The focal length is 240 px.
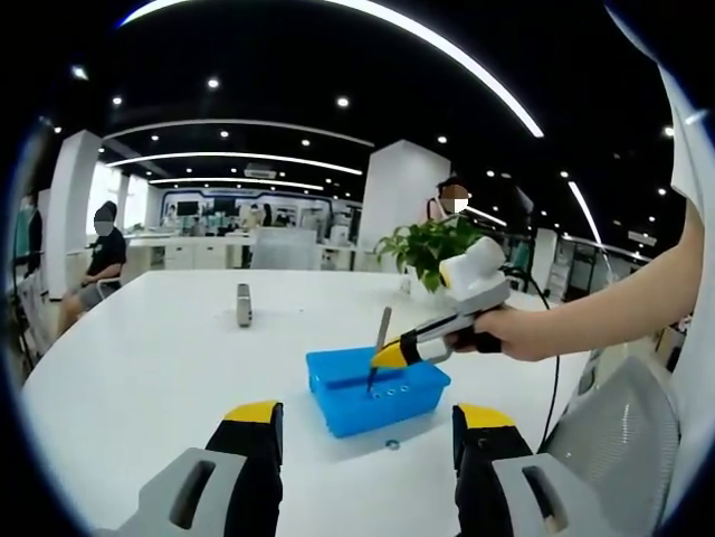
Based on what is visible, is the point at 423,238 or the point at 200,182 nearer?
the point at 423,238

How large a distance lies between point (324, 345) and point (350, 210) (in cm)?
467.8

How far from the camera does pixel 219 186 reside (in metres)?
4.014

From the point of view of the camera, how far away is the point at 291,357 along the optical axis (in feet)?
1.251

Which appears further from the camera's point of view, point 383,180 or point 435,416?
point 383,180

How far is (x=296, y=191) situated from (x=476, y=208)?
3.858 meters

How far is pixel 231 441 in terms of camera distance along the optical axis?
0.205 ft

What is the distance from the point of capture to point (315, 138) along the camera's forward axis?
3.419 m

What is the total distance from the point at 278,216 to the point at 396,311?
182.69 inches

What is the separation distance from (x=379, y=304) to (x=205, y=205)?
5121 millimetres

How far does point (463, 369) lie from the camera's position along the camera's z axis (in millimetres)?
414

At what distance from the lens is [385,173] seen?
10.392 feet

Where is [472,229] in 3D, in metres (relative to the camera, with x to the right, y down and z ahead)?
(0.357, -0.214, 0.755)

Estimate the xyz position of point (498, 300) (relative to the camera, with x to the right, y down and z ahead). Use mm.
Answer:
(139, 10, 228)

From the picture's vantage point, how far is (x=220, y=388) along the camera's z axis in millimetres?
259

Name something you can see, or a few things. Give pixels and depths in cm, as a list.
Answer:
- slim grey metal tweezers (382, 329): 28.7 cm
- shallow blue rectangular plastic container (336, 408): 21.7 cm

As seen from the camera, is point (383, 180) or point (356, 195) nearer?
point (383, 180)

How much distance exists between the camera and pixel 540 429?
0.238 meters
